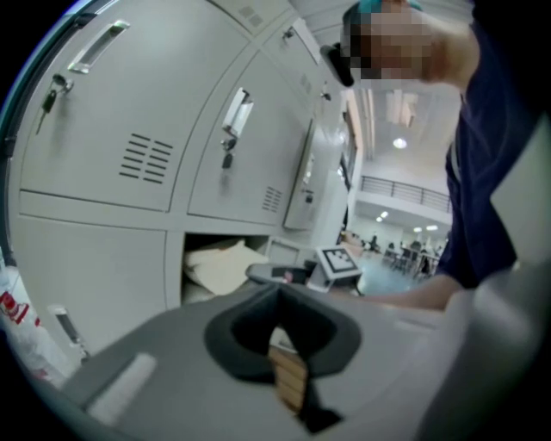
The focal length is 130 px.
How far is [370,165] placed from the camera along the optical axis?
5160 mm

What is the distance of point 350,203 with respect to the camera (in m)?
4.908

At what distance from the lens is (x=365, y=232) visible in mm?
5639

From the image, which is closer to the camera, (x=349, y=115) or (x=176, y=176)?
(x=176, y=176)

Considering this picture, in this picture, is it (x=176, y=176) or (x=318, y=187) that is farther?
(x=318, y=187)

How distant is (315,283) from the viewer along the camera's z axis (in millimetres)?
160

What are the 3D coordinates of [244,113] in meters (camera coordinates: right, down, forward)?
(-0.063, -0.221, 0.216)

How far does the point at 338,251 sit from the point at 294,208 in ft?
0.758

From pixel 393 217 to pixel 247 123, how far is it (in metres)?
7.284

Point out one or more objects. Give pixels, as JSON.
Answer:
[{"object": "bright hall", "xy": [396, 246]}]

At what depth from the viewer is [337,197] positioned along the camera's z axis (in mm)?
708

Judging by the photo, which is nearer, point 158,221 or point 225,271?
point 158,221

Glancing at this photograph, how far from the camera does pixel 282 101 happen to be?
0.275 m

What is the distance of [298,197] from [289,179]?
66 mm

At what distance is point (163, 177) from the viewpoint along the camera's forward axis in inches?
5.88

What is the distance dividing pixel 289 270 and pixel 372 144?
6794 millimetres

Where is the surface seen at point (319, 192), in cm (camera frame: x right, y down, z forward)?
(20.8, -13.6, 58.9)

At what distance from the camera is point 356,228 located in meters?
5.849
